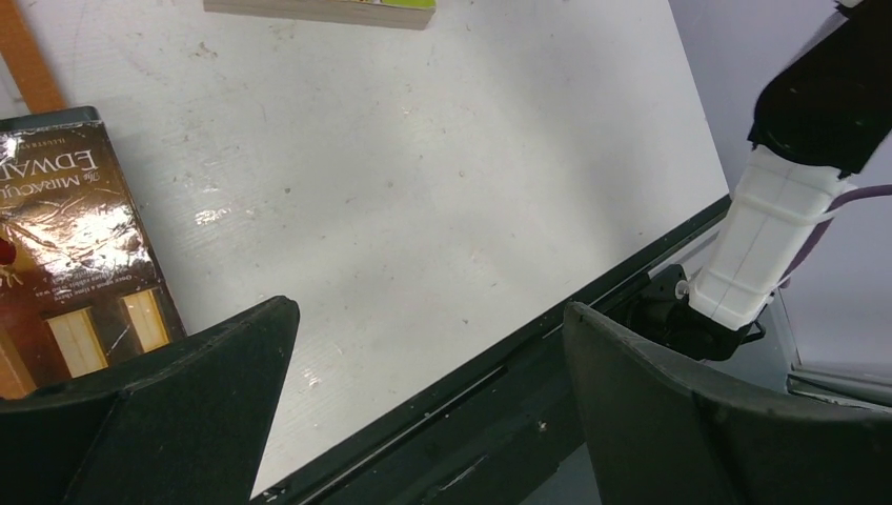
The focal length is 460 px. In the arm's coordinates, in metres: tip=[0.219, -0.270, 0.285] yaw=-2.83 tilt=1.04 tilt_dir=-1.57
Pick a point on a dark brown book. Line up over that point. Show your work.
Dark brown book: at (74, 242)
Going straight down, the gripper lands at: (295, 297)
Error right in the picture ~ -0.138 m
Error up in the picture ~ 0.033 m
Picture right, in the arm's axes = (cos(yaw), sin(yaw)) = (cos(-2.83), sin(-2.83)) = (-0.952, -0.307)
Picture up, in the arm's axes = (-sin(yaw), cos(yaw)) = (0.307, -0.952)
Move = error right * picture right + error up * picture up = -0.138 * (-0.952, -0.307) + 0.033 * (0.307, -0.952) = (0.142, 0.011) m
New position = tip + move = (0.219, -0.270) + (0.142, 0.011) = (0.361, -0.259) m
Distance to move = sqrt(0.142**2 + 0.011**2) = 0.142 m
Lined up before moving (within 0.02 m)? 0.142 >= 0.02, so no
